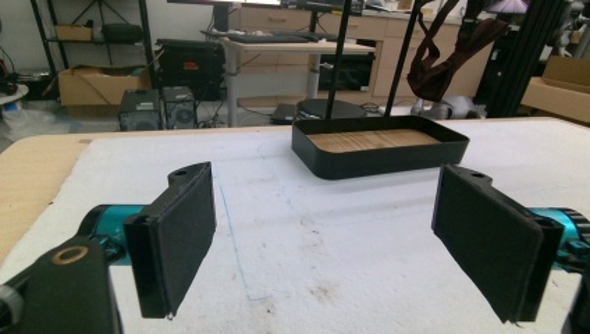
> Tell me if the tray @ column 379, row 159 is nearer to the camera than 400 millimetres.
Yep
